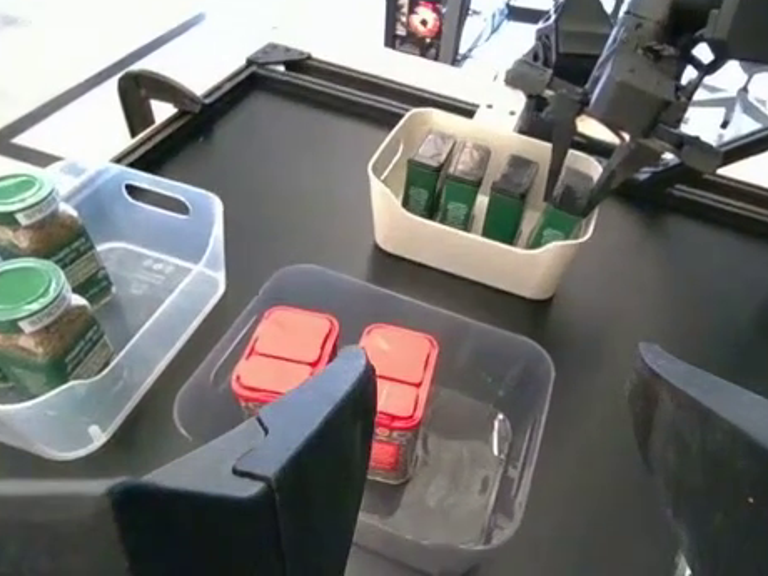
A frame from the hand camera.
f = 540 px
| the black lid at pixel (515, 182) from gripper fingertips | 0.377 m |
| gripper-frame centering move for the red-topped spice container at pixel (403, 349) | left 0.040 m and down 0.095 m |
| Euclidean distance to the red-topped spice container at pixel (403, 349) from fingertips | 0.222 m |
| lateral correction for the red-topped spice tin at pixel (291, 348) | left |
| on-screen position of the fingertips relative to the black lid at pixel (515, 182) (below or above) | below |
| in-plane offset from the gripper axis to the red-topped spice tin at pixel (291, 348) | left 0.104 m and down 0.090 m |
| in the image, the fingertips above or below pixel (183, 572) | above |
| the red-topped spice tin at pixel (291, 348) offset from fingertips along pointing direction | 0.188 m |
